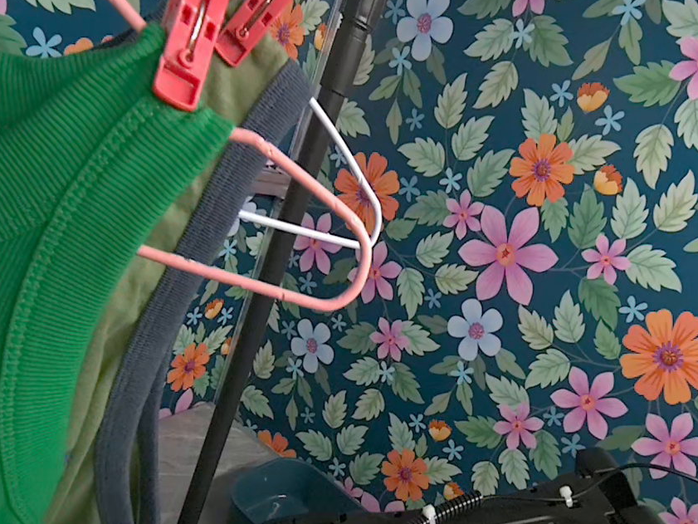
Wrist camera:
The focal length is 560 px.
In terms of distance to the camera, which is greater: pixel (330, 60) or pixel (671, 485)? pixel (671, 485)
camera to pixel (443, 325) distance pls 876mm
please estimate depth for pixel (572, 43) 754mm
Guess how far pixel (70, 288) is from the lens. 211mm
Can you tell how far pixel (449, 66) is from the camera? 852mm
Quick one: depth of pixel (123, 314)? 275mm
